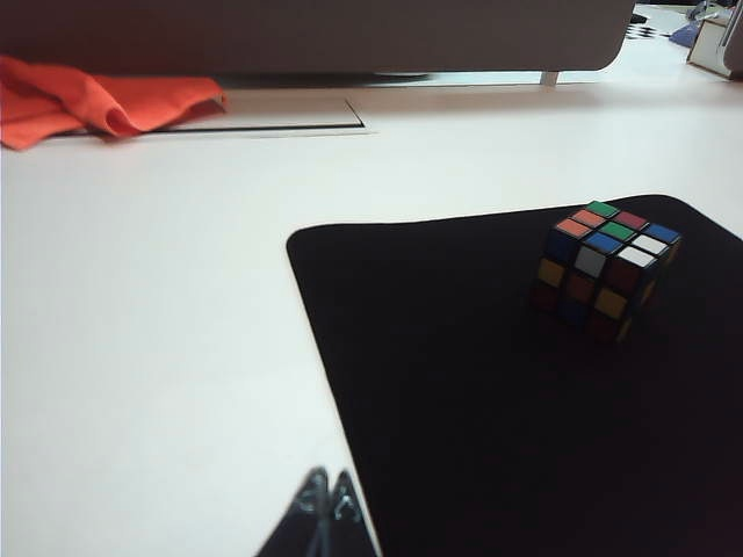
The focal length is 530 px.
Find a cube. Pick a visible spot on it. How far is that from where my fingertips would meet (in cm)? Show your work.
Where the fingertips would meet: pixel (329, 491), depth ≈ 9.5 cm
Cube: pixel (605, 260), depth ≈ 29.5 cm
Ahead = object depth − fingertip depth = 29.5 − 9.5 = 20.0 cm
Right of the fingertips ≈ 13.4 cm
Down from the fingertips ≈ -4.9 cm
Total distance = √(ahead² + right² + down²) = √(20.0² + 13.4² + (-4.9)²) = 24.6 cm
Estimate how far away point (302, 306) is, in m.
0.33
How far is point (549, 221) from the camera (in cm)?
44.0
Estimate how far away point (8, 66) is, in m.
0.54
